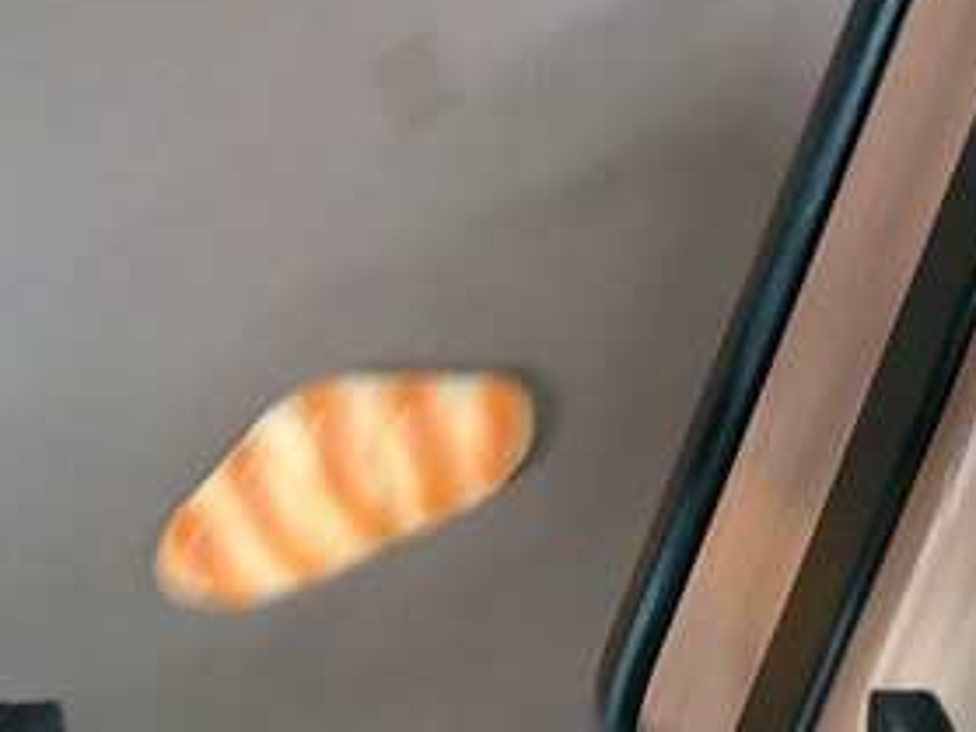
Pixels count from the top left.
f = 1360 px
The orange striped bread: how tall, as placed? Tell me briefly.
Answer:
It's 3 cm tall.
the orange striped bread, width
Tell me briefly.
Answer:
roughly 6 cm
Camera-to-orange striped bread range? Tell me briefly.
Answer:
45 cm.
